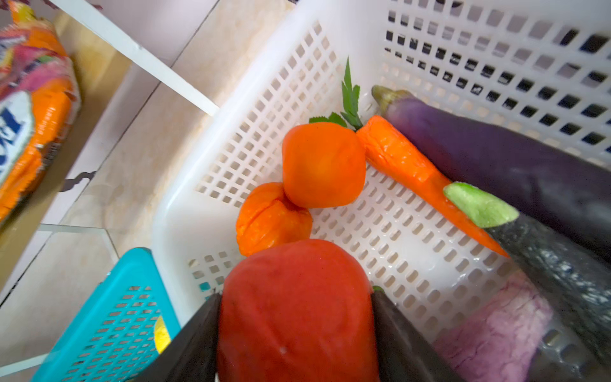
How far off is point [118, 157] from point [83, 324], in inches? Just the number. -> 13.4
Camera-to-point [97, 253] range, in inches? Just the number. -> 15.3
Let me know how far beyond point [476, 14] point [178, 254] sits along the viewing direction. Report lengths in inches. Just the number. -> 1.6
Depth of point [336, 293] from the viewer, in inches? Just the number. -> 3.0
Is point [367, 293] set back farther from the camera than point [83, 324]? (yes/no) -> no
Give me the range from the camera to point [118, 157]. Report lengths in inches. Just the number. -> 17.0
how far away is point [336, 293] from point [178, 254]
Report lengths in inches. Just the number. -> 5.4
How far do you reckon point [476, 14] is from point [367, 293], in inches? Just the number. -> 6.2
